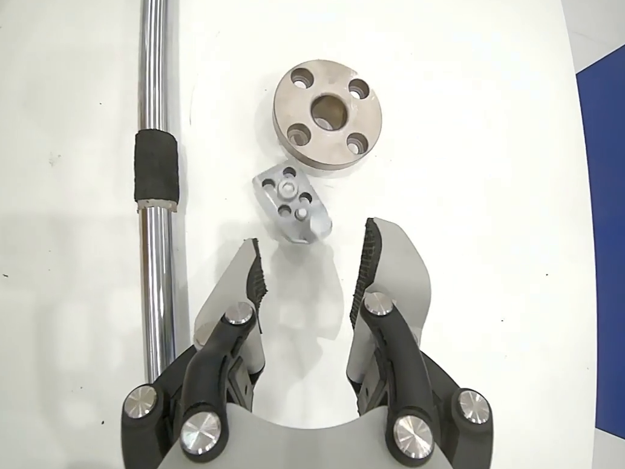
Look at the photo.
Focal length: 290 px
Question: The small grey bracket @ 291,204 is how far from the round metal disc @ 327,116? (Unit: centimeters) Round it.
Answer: 5 cm

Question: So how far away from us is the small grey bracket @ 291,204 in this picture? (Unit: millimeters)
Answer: 153 mm

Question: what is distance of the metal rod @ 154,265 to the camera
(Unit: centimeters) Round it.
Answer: 13 cm

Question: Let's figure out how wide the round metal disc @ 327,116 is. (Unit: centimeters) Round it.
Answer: 6 cm

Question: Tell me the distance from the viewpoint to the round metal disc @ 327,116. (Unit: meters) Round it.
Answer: 0.15 m

